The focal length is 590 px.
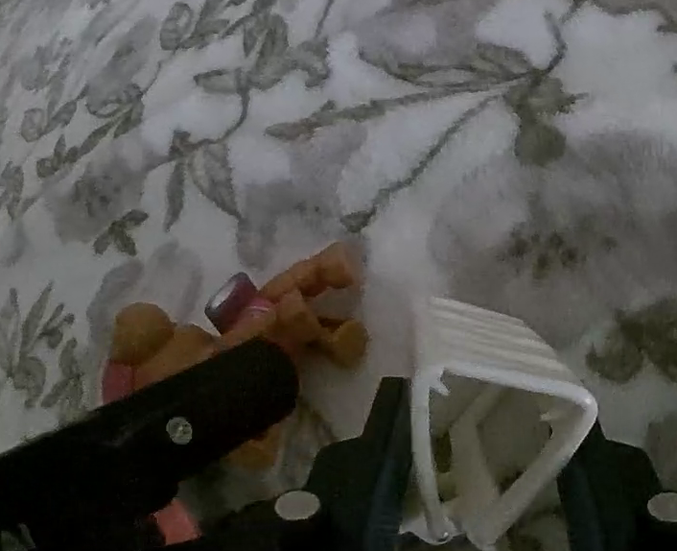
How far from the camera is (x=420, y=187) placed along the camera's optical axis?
16.4 centimetres

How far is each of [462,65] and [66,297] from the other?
0.647 ft

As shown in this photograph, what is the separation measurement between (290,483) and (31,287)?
0.628 feet

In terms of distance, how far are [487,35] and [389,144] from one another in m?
0.05

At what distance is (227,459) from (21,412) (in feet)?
0.45

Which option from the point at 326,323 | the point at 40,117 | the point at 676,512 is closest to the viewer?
the point at 676,512

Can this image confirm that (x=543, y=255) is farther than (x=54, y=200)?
No

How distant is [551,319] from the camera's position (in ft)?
0.44

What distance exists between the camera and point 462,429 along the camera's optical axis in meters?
0.12

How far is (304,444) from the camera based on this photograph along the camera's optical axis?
6.26 inches

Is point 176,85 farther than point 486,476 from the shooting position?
Yes

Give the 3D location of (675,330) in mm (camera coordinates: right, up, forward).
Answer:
(75, -14, 118)

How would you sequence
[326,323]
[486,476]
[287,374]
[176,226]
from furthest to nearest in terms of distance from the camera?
[176,226]
[326,323]
[287,374]
[486,476]

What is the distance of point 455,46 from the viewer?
0.18m

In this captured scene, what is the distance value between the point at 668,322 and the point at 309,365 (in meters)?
0.10

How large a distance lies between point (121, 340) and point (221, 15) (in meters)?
0.19

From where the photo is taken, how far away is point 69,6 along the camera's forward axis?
1.481ft

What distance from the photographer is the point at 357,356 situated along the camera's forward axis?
159 mm

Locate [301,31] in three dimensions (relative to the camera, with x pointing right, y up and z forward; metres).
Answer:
(-0.019, 0.102, 0.235)

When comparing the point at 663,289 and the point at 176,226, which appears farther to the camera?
the point at 176,226

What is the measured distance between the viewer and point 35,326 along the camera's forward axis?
0.26m

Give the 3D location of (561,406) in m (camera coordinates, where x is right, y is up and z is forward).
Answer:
(0.037, -0.023, 0.093)

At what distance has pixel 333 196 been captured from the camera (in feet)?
0.60
